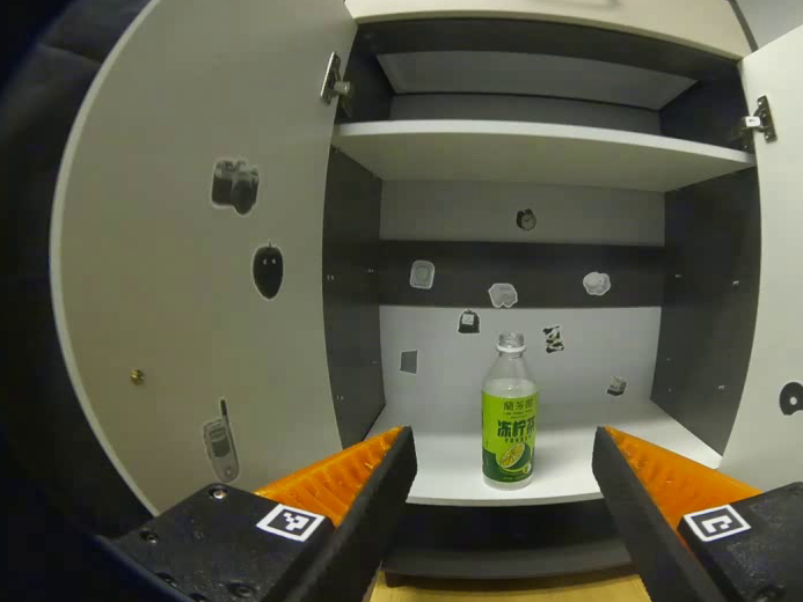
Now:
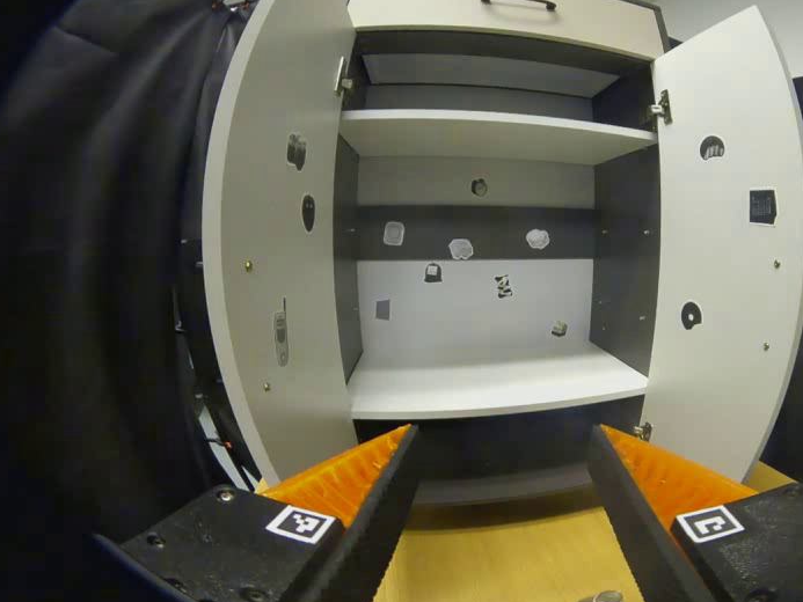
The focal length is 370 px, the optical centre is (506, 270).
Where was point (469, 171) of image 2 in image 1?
[514, 200]
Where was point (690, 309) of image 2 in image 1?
[793, 391]
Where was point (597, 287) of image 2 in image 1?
[664, 341]
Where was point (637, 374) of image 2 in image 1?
[710, 450]
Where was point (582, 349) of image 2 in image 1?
[642, 411]
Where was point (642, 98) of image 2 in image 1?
[728, 110]
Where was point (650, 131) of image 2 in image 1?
[743, 150]
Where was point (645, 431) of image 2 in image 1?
hidden
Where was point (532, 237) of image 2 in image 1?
[589, 282]
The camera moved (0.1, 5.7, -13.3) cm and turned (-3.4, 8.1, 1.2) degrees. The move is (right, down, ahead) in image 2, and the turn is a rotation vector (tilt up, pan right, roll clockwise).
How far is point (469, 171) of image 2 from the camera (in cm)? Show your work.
Same point in image 1: (514, 200)
Lens distortion: too large to triangulate
Depth by eye: about 72.4 cm
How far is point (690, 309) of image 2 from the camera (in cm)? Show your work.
Same point in image 1: (793, 391)
Lens distortion: too large to triangulate
Depth by eye: about 45.3 cm
